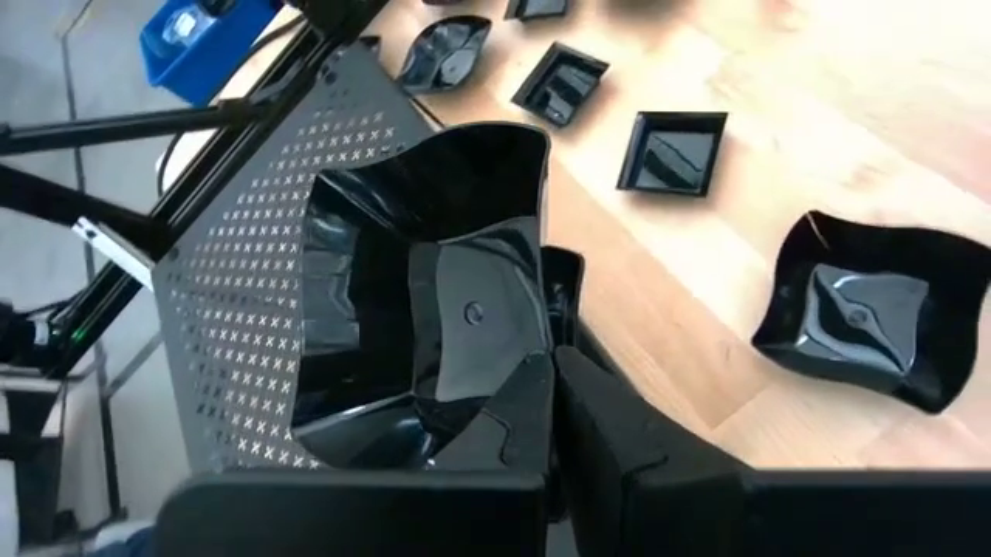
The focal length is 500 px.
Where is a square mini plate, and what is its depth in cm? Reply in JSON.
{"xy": [675, 138], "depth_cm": 35.0}
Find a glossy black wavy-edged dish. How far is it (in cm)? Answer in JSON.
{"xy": [872, 316], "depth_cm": 27.1}
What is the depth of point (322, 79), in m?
0.326
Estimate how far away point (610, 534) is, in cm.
6.4
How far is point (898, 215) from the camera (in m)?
0.279
